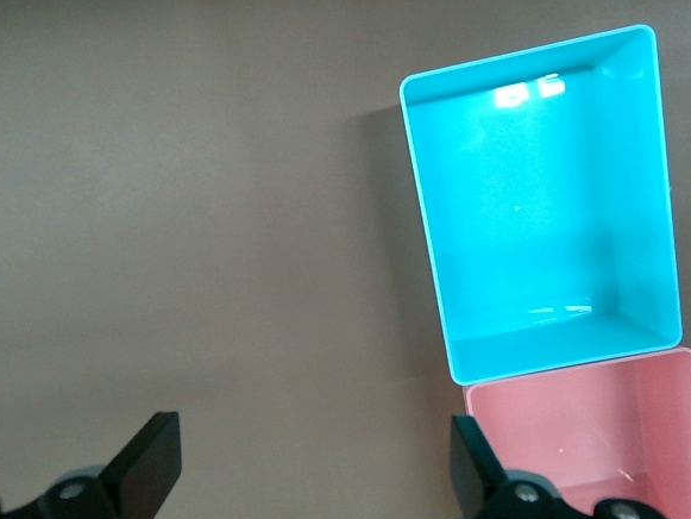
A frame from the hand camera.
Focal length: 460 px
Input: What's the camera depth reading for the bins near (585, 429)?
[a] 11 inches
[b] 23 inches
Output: b
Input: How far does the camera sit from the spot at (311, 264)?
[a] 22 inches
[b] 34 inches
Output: a
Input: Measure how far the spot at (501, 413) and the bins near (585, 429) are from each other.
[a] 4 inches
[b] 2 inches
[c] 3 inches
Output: a
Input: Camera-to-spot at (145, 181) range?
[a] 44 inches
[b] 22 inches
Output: b
